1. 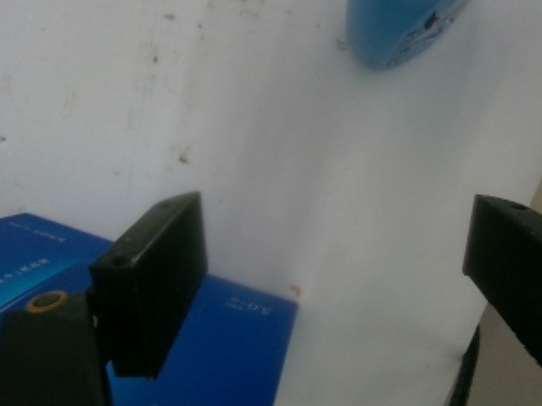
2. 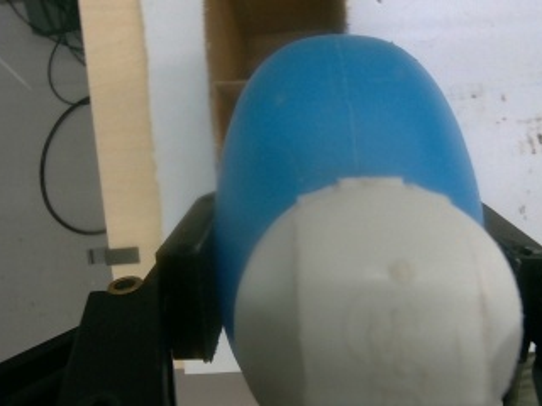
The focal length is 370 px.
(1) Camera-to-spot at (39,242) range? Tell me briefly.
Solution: Estimated at 48.5 inches.
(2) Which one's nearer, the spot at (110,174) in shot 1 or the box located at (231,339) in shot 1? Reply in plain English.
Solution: The box located at (231,339) in shot 1, by the look of it.
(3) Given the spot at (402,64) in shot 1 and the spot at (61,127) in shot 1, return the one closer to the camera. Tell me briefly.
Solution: The spot at (402,64) in shot 1 is in front.
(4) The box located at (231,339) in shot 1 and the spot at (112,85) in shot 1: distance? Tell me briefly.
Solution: The distance is about 8.2 inches.
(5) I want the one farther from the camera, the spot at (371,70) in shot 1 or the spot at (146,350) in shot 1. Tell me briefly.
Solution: The spot at (371,70) in shot 1 is deeper.
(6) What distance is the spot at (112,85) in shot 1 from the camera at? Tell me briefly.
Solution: The spot at (112,85) in shot 1 sits about 11.4 inches away.
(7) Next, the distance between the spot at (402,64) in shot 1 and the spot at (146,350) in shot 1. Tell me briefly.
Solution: It's about 9.5 inches.
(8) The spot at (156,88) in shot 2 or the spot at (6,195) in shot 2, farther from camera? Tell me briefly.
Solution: The spot at (6,195) in shot 2 sits farther back.
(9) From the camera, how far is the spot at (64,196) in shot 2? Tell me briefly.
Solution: Somewhere near 47.7 inches.
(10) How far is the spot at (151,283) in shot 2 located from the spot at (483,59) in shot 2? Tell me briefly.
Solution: 17.2 inches
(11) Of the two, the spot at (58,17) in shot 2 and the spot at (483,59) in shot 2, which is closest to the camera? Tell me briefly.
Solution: That's the spot at (483,59) in shot 2.
